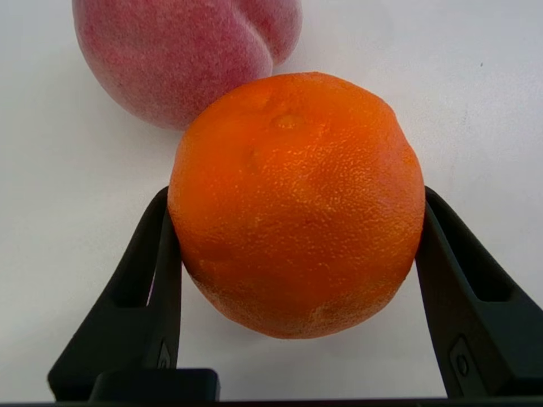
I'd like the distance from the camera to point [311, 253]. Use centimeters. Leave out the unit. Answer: 8.0
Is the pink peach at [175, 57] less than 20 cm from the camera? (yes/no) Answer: Yes.
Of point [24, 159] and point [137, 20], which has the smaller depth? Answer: point [137, 20]
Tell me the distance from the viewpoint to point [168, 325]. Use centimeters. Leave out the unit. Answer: 8.6
